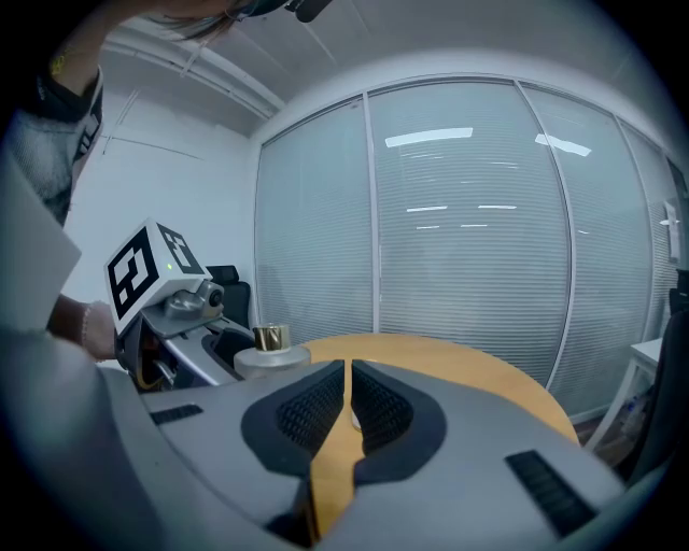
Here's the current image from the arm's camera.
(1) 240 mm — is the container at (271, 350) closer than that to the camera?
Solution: Yes
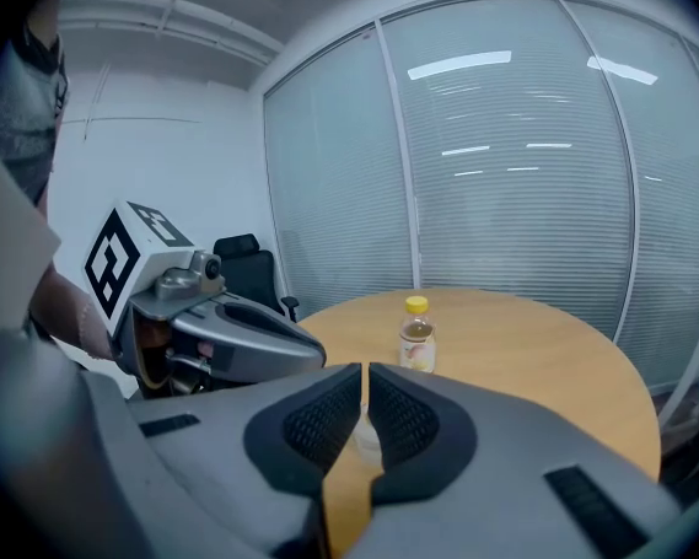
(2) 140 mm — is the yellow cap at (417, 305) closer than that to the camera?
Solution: No
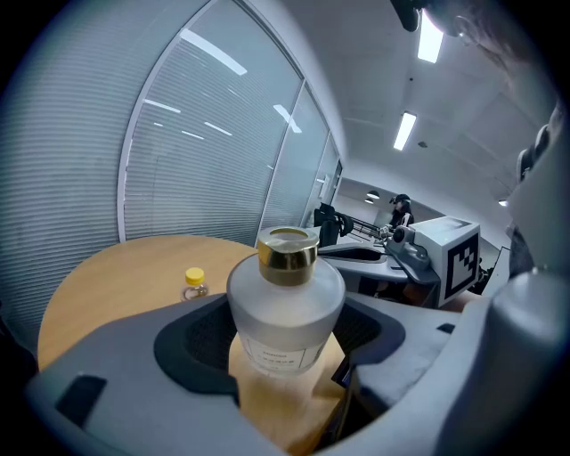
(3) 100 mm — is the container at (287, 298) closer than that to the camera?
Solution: Yes
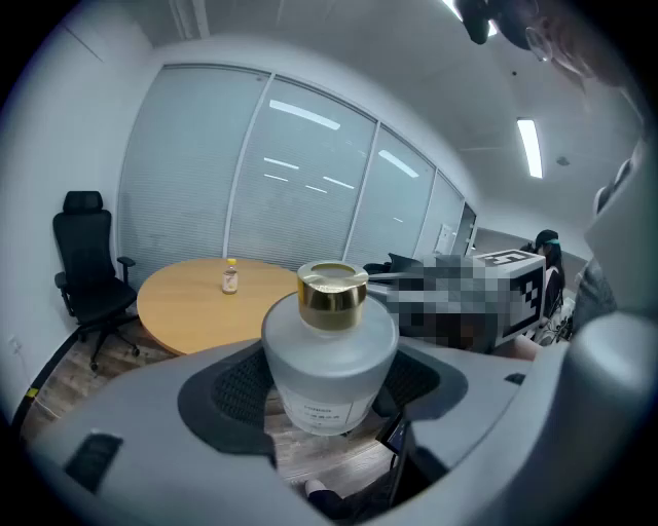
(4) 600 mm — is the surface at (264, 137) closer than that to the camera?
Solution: No
